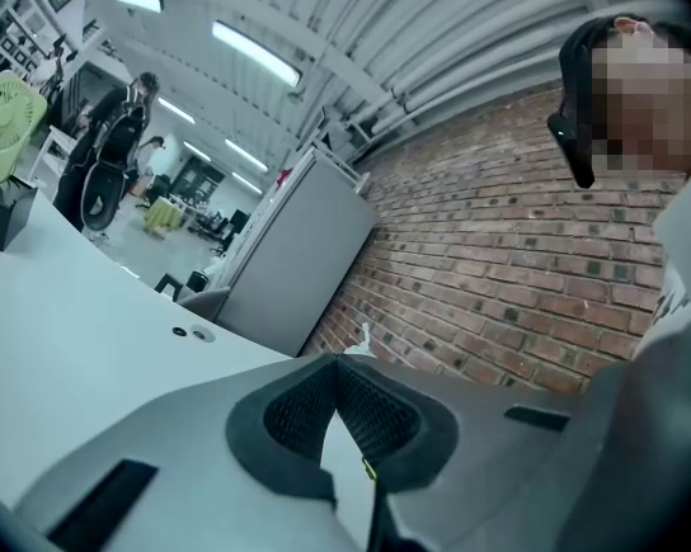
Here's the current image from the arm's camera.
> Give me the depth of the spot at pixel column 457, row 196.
31.1 inches
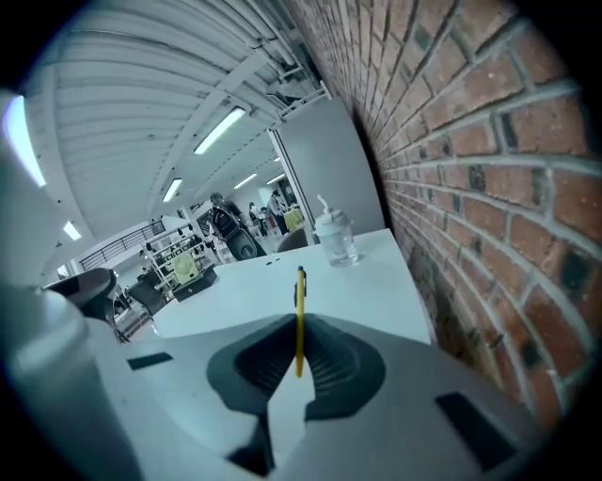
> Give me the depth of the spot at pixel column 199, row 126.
68.2 inches
